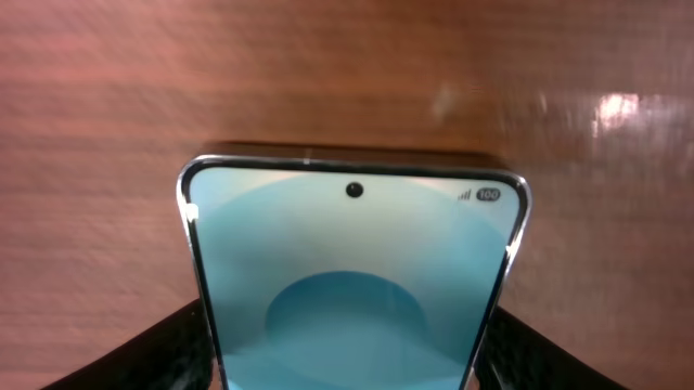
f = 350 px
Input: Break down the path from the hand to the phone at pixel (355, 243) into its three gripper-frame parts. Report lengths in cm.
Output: 0.3 cm right, 3.1 cm up, 0.9 cm back
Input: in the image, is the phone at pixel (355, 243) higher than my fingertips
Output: yes
